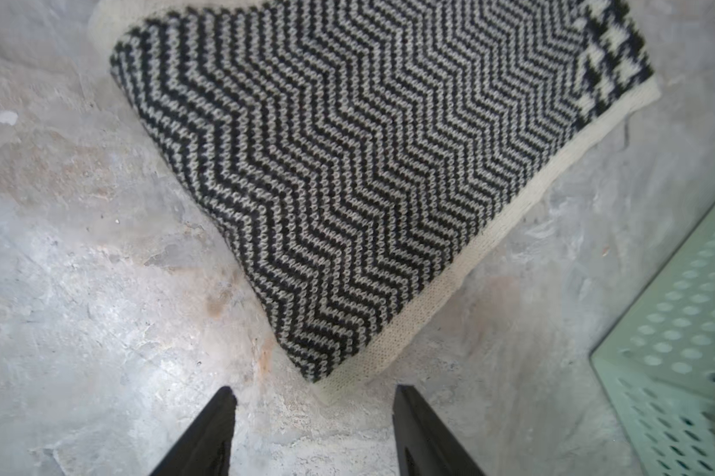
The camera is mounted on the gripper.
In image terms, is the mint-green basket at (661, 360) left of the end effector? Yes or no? no
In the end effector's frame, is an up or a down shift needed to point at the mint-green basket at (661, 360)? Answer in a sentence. In the tool frame, the vertical direction toward the mint-green basket at (661, 360) is down.
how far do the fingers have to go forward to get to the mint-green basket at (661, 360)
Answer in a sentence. Only counting the approach direction, the mint-green basket at (661, 360) is forward of the fingertip plane by 0.092 meters.
